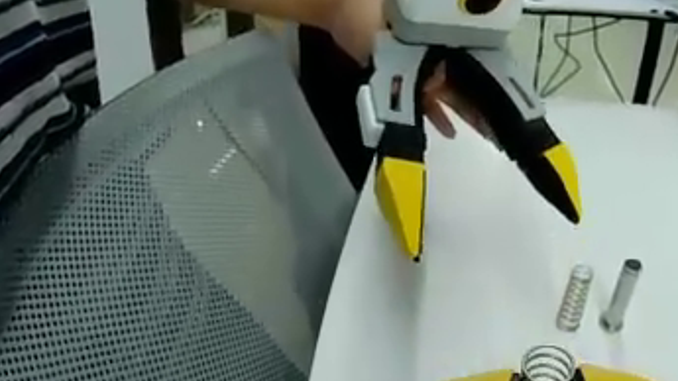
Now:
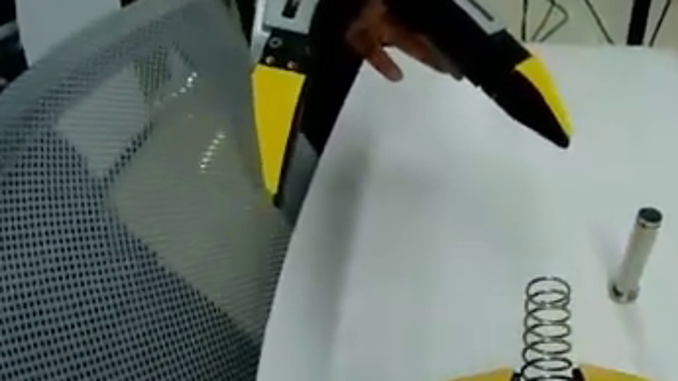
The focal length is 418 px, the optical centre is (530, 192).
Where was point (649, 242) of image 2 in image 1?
[631, 286]
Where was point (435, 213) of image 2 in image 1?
[460, 252]
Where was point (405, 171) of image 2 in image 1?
[434, 215]
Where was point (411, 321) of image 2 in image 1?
[440, 338]
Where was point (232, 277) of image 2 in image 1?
[285, 294]
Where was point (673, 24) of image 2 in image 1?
out of view
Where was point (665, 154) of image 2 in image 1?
[657, 210]
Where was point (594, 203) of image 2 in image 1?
[592, 251]
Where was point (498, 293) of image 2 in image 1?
[510, 321]
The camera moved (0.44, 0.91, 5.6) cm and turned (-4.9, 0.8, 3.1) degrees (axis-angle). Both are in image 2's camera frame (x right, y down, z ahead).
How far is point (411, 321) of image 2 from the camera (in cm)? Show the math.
Same point in image 1: (440, 338)
Lens distortion: too large to triangulate
Estimated depth ≈ 19.5 cm
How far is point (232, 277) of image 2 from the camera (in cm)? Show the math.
Same point in image 1: (285, 294)
Lens distortion: too large to triangulate
Estimated depth ≈ 19.4 cm
